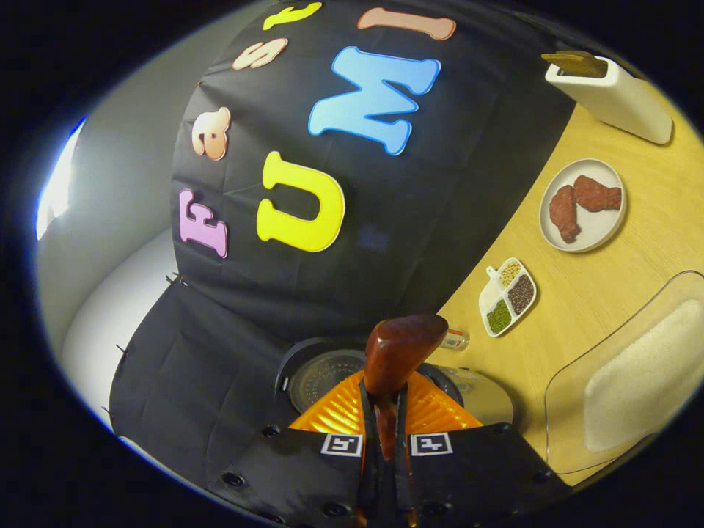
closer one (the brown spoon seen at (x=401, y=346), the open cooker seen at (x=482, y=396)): the brown spoon
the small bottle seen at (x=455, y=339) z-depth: 516 mm
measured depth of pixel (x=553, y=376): 216 mm
